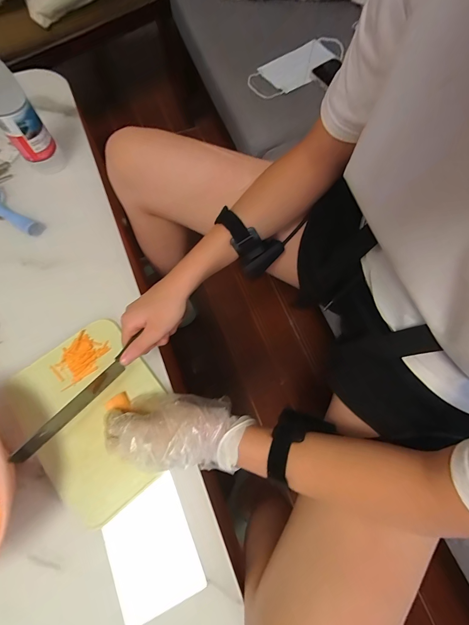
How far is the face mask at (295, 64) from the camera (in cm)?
64.1
